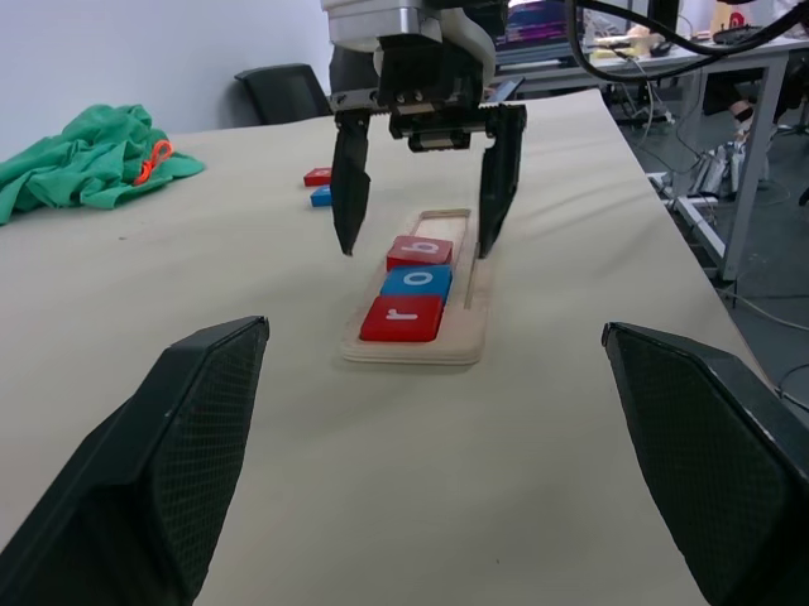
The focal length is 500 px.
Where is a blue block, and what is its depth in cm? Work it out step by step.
Pixel: (417, 278)
Opposite edges: (388, 276), (450, 285)
Span in the image = sqrt((450 - 388)**2 + (285 - 276)**2) = 63 px
Real span ~ 3.0 cm
Depth = focal length * real span / span in the image = 500 * 3.0 / 63 = 23.8 cm
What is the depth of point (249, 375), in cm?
9.0
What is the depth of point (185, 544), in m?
0.063
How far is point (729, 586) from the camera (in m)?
0.064
